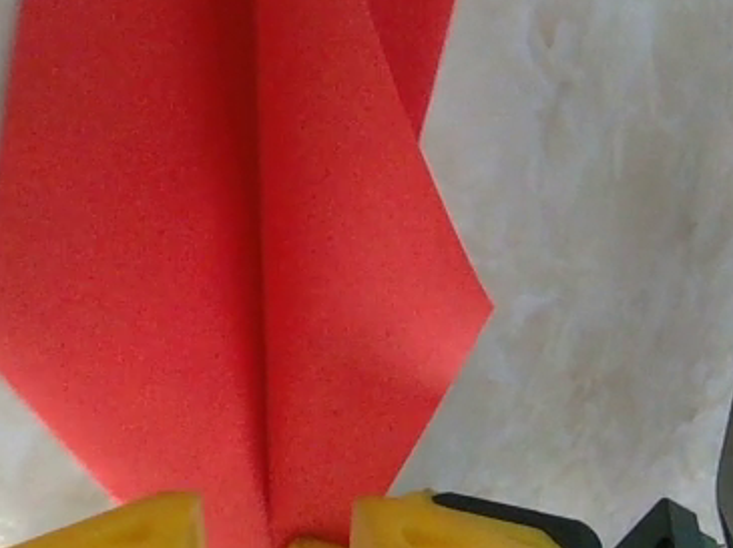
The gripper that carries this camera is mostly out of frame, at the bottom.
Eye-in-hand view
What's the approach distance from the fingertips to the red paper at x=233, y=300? ~6.7 centimetres
